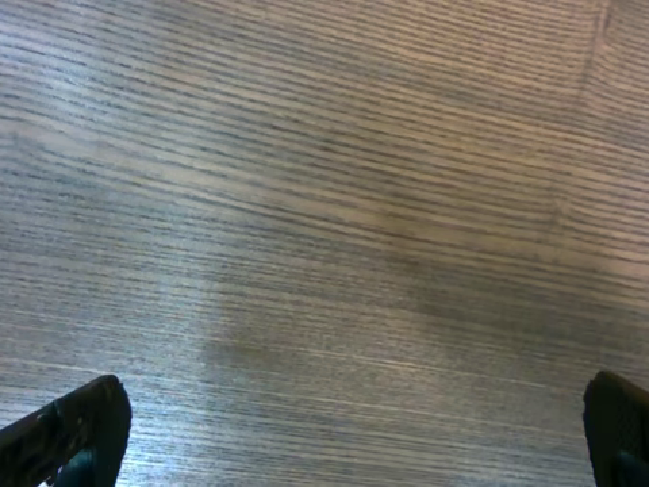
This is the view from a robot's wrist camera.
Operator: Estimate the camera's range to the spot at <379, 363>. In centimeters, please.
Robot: 13.9 centimeters
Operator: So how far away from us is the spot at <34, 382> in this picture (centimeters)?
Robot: 13.8 centimeters
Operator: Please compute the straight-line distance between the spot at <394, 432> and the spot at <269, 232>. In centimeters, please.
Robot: 7.6 centimeters
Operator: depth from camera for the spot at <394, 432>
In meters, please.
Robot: 0.141 meters
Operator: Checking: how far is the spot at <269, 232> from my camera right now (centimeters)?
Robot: 13.7 centimeters
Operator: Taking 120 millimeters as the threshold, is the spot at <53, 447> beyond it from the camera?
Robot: No
